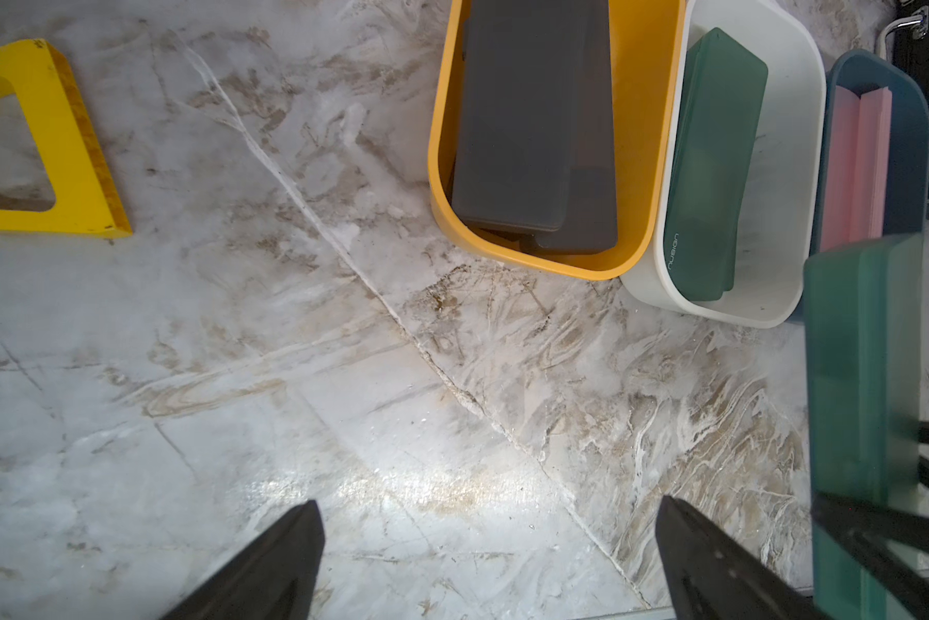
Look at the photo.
Using the gripper's own axes, the move from the fingertips to the yellow bin @ <645, 22> is 124 millimetres right, 163 millimetres up and 286 millimetres forward.
